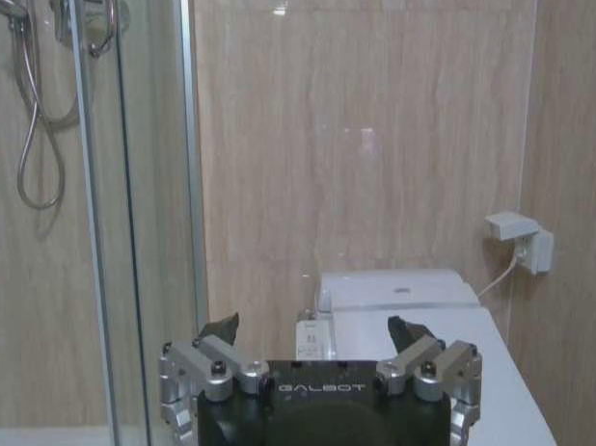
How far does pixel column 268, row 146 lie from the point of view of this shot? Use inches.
40.6 inches.

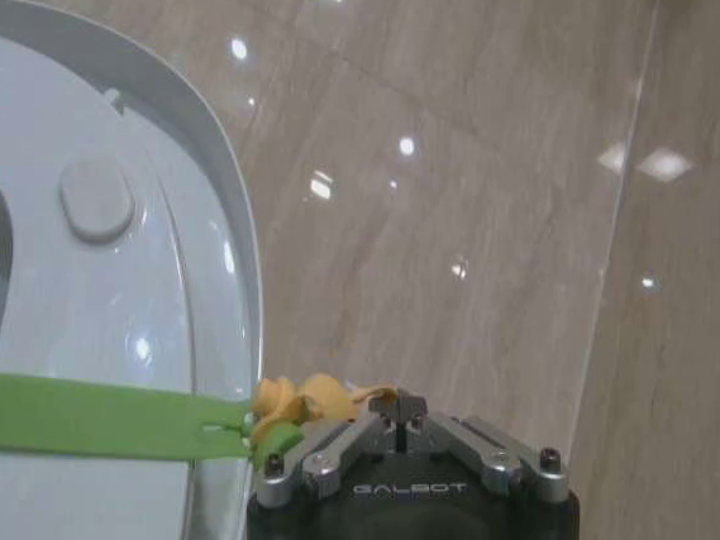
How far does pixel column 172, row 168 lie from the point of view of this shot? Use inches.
9.1 inches.

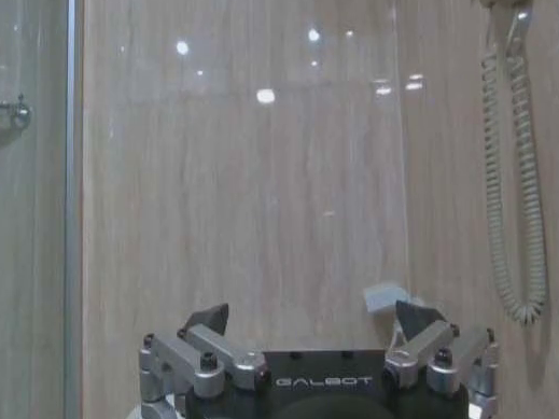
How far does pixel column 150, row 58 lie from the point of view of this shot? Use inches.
46.7 inches.

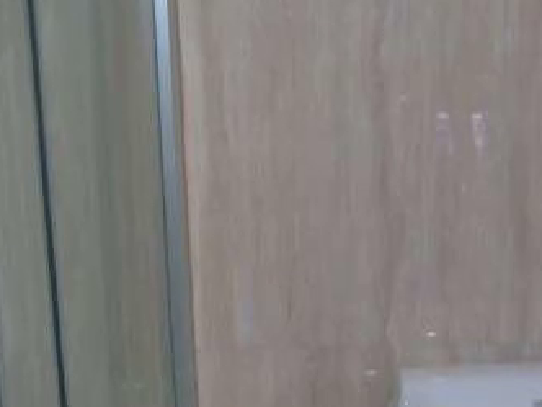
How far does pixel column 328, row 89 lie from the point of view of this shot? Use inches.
38.6 inches.

